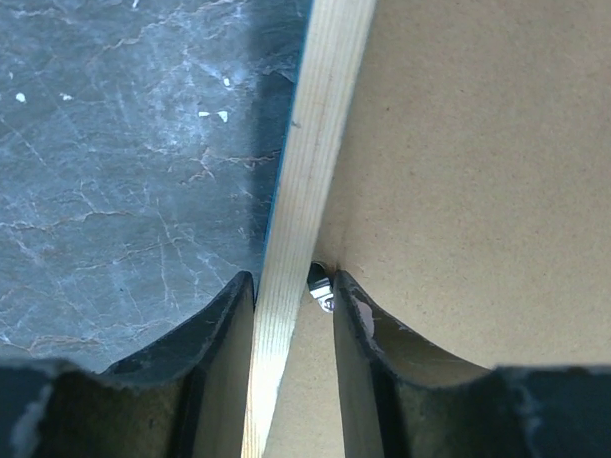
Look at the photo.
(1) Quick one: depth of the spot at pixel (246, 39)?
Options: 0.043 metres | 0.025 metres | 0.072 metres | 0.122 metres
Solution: 0.122 metres
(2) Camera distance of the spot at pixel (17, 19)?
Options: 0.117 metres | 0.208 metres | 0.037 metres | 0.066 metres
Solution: 0.117 metres
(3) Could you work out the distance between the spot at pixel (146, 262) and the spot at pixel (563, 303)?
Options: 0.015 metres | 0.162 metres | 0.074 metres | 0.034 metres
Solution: 0.162 metres
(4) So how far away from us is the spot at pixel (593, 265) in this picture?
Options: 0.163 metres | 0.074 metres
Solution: 0.163 metres
